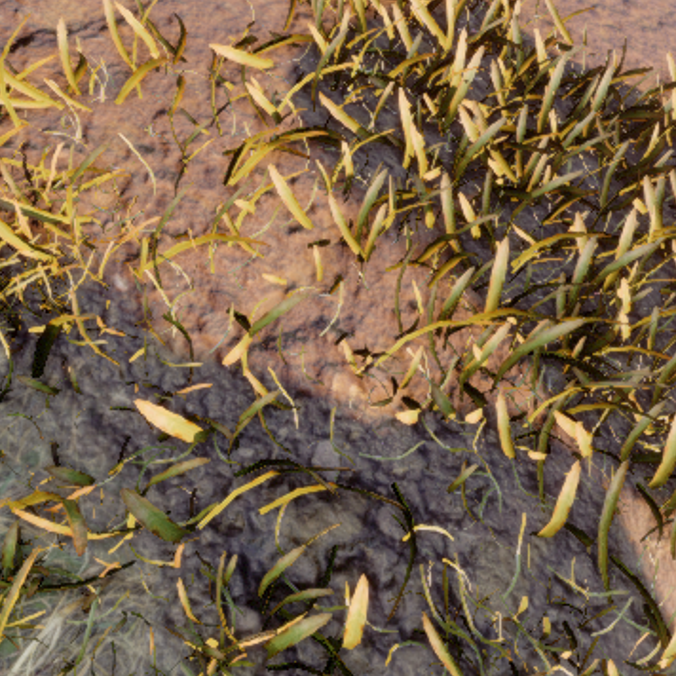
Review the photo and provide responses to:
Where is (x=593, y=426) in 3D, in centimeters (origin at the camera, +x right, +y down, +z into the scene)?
(179, 59, 424)

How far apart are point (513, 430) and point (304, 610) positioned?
66.8 inches

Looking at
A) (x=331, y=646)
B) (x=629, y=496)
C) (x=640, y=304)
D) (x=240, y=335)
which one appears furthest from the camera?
(x=640, y=304)

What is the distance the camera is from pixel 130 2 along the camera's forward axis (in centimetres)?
480

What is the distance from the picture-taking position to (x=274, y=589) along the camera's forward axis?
10.8ft

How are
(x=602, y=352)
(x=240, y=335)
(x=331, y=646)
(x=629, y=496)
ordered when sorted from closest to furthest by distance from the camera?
(x=331, y=646) → (x=240, y=335) → (x=629, y=496) → (x=602, y=352)

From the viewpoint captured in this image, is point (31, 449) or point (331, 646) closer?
point (331, 646)

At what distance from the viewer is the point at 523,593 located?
3.63 meters

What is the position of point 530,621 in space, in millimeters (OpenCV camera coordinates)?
(1085, 1531, 3571)

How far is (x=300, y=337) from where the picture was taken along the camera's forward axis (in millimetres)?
3909

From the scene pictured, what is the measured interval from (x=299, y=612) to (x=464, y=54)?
3.98m

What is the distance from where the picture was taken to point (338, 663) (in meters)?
3.00

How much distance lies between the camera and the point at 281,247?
4150 mm

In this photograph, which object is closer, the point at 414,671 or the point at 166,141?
the point at 414,671

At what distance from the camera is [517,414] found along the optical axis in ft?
13.5

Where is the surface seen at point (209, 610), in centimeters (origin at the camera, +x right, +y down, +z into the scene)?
(-58, 125, 318)

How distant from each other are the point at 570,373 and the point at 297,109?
9.33 ft

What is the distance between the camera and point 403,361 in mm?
4042

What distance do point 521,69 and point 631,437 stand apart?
3.63 meters

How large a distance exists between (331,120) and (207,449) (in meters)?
2.78

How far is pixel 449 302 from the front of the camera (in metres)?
3.91

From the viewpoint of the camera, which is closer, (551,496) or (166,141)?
(551,496)

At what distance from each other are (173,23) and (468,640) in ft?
15.7
